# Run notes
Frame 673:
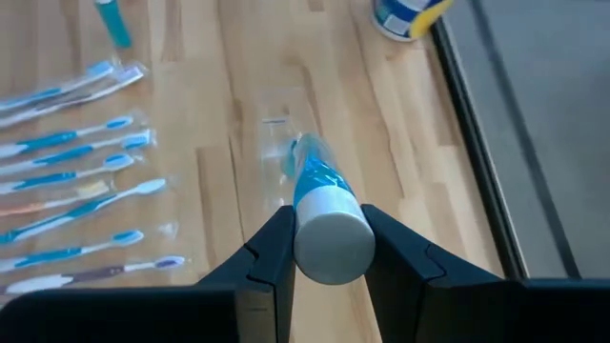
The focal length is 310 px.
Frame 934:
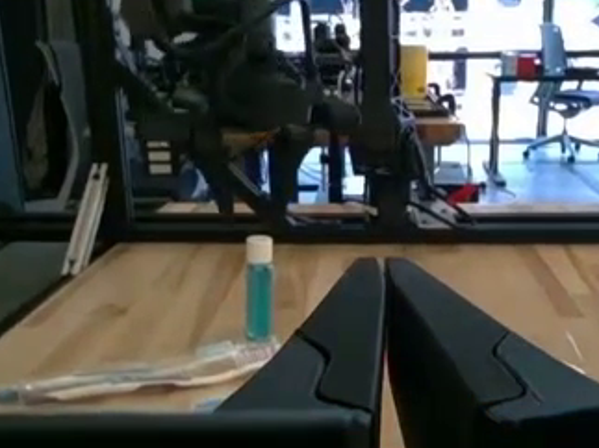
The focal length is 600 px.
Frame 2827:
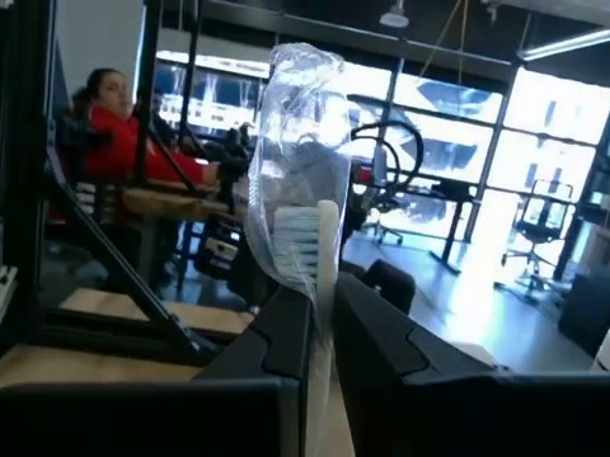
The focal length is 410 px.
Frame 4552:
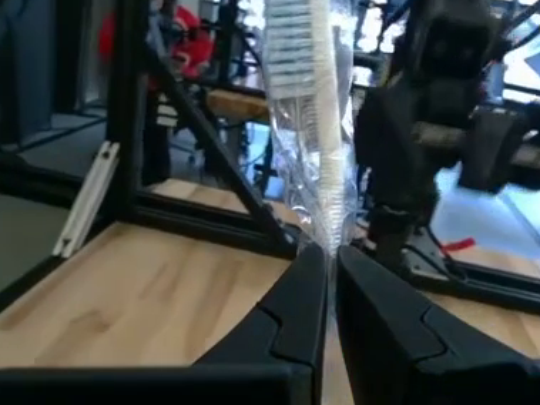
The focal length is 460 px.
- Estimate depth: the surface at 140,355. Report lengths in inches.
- 16.1 inches
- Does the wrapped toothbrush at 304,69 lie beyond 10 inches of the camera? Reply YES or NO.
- NO
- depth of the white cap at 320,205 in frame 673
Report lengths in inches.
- 3.4 inches
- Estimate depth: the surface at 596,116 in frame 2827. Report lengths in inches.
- 169.9 inches
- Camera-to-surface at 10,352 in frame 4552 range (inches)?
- 15.3 inches
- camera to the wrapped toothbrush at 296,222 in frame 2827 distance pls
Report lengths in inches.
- 3.9 inches
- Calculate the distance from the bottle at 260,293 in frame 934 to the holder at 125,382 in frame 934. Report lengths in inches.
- 5.0 inches
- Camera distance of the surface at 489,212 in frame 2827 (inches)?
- 179.0 inches
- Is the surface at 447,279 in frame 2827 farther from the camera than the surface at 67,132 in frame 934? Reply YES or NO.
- YES
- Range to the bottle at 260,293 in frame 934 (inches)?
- 20.6 inches
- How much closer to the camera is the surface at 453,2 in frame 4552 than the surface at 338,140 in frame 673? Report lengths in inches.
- 6.1 inches
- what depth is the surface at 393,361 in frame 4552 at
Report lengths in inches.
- 2.6 inches
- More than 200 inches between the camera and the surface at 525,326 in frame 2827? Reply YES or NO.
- NO
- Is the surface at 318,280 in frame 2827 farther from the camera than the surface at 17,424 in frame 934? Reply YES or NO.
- YES
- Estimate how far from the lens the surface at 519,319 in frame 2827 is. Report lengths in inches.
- 126.1 inches
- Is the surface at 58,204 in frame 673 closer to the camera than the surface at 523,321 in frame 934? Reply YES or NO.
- YES
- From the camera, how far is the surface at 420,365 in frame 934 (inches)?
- 3.2 inches
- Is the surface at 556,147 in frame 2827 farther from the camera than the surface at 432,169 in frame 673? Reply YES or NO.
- YES
